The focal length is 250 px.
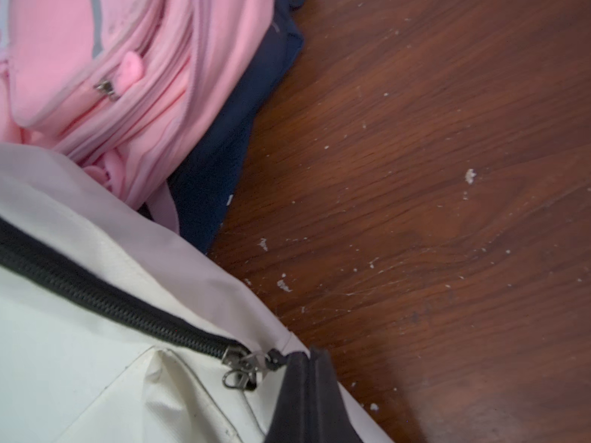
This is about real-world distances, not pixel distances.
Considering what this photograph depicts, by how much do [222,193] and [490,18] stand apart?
0.797 feet

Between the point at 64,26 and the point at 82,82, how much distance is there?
0.158 feet

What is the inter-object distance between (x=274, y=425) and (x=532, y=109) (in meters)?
0.234

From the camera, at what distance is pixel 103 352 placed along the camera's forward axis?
0.377ft

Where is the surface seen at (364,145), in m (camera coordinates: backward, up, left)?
(-0.209, 0.058, -0.057)

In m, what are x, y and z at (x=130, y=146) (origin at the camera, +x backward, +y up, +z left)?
(-0.182, 0.051, 0.120)

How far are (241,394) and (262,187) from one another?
0.160m

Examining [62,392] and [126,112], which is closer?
[62,392]

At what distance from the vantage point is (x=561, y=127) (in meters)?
0.170

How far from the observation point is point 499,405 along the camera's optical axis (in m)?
0.160

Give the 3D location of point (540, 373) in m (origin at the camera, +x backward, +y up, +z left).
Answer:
(-0.160, -0.089, -0.153)

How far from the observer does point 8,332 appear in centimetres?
10.8

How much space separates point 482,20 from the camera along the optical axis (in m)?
0.187

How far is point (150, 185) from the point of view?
0.188 m

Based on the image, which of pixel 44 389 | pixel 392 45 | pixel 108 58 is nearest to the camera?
pixel 44 389

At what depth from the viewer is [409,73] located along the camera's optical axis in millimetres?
201

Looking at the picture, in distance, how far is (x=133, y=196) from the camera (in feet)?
0.604

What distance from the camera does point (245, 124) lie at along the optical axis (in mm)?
222

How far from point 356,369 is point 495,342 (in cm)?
9.4

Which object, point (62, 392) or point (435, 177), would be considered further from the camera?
point (435, 177)

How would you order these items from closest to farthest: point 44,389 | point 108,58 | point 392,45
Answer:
point 44,389
point 108,58
point 392,45

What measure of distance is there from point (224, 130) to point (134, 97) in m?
0.065
